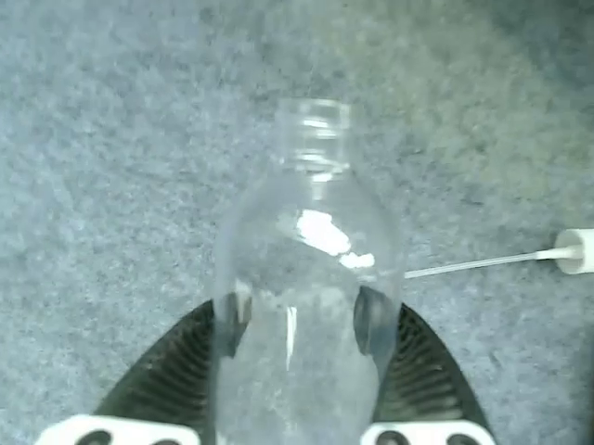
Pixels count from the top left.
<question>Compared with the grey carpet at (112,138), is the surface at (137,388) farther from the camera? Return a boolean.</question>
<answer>False</answer>
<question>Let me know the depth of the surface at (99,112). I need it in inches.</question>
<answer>8.6 inches</answer>
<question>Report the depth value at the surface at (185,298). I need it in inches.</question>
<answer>8.9 inches</answer>
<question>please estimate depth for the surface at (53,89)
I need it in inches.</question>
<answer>8.6 inches</answer>
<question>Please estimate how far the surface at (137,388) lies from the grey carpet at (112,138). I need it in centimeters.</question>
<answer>17.1 centimeters</answer>
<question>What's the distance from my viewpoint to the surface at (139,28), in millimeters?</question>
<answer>215 millimeters</answer>
